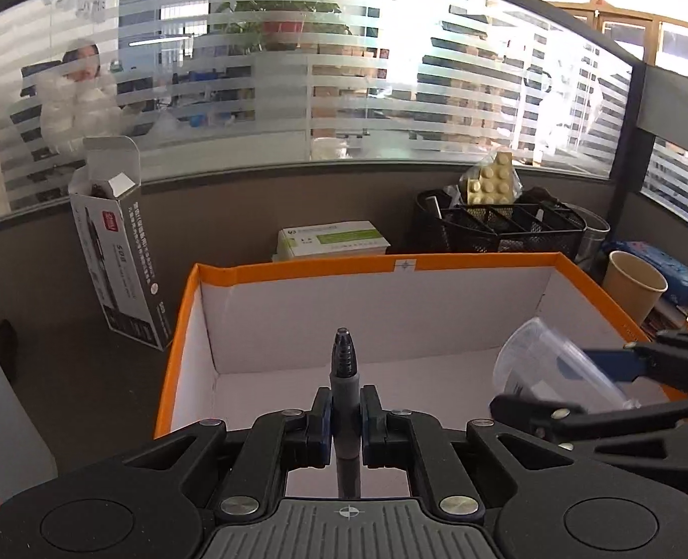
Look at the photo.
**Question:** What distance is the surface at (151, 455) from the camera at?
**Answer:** The surface at (151, 455) sits 7.1 cm from the camera.

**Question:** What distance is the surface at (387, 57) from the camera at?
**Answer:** The surface at (387, 57) sits 30.2 cm from the camera.

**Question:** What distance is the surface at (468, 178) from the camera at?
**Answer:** The surface at (468, 178) sits 37.8 cm from the camera.

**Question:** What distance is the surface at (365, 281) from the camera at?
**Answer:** The surface at (365, 281) sits 26.0 cm from the camera.

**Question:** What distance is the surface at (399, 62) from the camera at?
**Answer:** The surface at (399, 62) sits 30.8 cm from the camera.

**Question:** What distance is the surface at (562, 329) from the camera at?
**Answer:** The surface at (562, 329) sits 27.7 cm from the camera.

